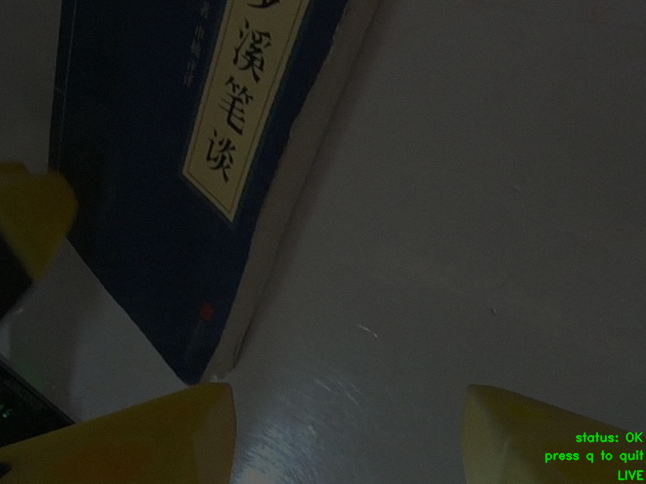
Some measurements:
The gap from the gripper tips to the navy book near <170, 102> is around 5.2 in.
